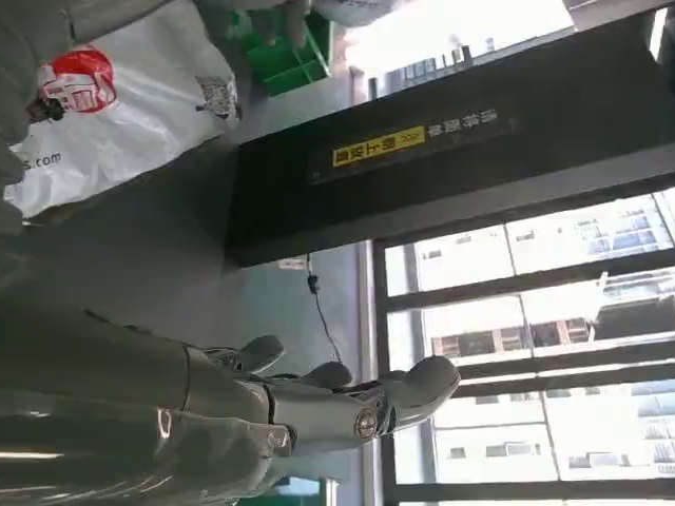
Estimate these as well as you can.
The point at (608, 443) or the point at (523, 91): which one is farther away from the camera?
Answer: The more distant is the point at (608, 443).
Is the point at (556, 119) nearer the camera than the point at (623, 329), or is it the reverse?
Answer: The point at (556, 119) is in front.
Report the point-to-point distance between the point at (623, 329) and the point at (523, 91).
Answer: My estimate is 2.83 metres.
